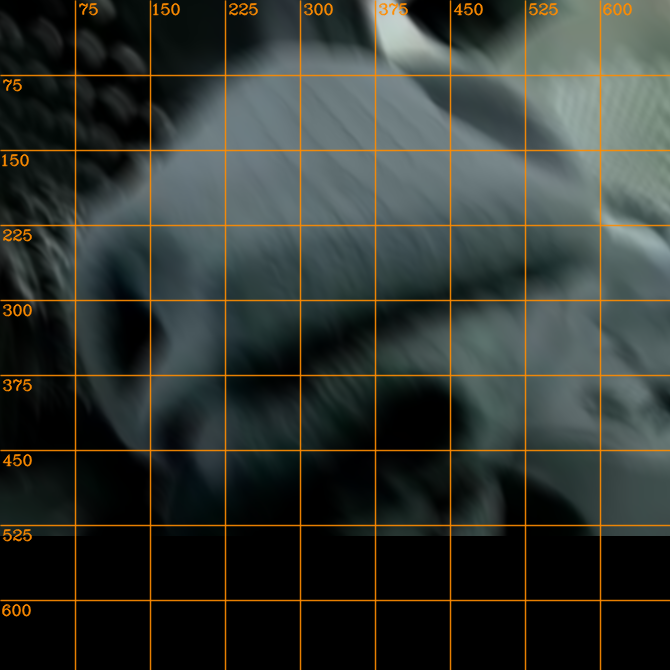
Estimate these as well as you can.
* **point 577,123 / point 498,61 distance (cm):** 17
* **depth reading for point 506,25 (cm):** 19
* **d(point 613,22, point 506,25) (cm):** 12
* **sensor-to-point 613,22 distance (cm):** 21
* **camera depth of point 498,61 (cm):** 21
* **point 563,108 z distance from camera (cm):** 29
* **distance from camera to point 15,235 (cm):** 33
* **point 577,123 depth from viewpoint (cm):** 31
